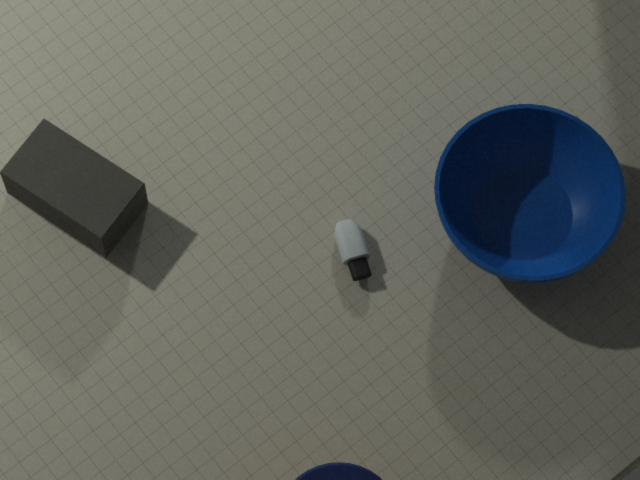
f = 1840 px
Q: What's the z-distance of the bowl at (529,193) from the camera?
A: Approx. 117.7 cm
Q: what depth is the surface at (638,449) at
A: Approx. 112.0 cm
Q: what depth is the plug at (353,248) at
A: Approx. 115.1 cm
Q: Tell me how far into the scene the block at (74,187) sits, measured from the camera.
A: Approx. 114.0 cm
